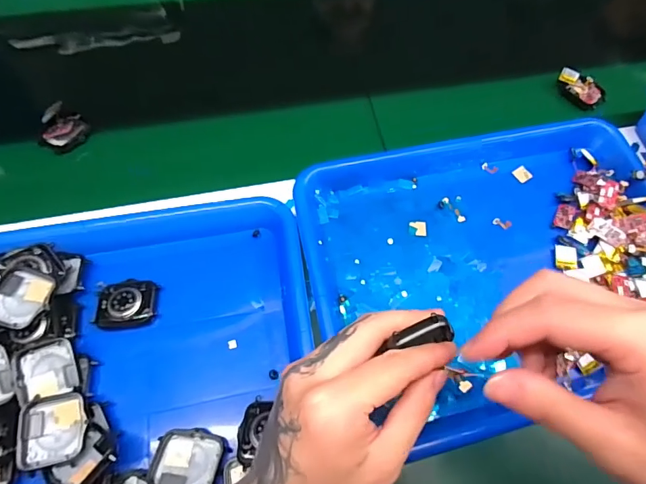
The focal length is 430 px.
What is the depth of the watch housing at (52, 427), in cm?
28.1
